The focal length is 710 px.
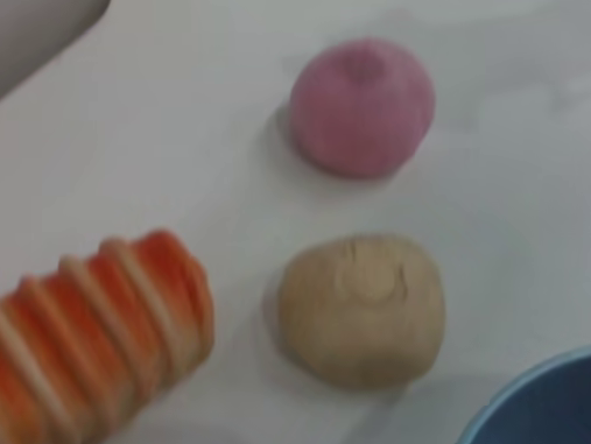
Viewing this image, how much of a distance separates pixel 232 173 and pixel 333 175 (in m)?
0.046

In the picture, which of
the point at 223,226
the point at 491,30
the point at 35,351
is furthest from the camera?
the point at 491,30

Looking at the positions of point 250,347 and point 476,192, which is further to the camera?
point 476,192

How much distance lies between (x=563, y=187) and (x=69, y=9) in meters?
0.271

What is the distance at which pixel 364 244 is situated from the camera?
25.9 centimetres

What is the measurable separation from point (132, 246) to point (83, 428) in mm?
65

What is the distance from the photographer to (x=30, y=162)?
31.8 cm

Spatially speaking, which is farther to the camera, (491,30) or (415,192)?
(491,30)

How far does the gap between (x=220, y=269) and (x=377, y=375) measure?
0.264 ft

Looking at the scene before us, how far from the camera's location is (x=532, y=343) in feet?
0.933

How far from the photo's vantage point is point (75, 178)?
31.5 cm

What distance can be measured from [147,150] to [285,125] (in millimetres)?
67

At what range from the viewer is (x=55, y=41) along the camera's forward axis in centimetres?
39.0

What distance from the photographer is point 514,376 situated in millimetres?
277

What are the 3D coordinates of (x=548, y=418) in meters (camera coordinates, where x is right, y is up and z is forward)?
(0.076, -0.060, 0.219)

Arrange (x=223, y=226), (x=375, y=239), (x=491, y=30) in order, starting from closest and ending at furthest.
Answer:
(x=375, y=239) < (x=223, y=226) < (x=491, y=30)

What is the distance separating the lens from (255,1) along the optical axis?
0.398 meters

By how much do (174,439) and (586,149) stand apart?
0.235 metres

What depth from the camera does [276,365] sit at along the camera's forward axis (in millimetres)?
269

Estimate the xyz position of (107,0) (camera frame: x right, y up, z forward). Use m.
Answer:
(-0.109, 0.129, 0.414)

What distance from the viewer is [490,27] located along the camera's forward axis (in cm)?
39.8

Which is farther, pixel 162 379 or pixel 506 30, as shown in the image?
pixel 506 30

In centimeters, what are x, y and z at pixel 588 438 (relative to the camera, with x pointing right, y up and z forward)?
(9.1, -6.8, 22.6)
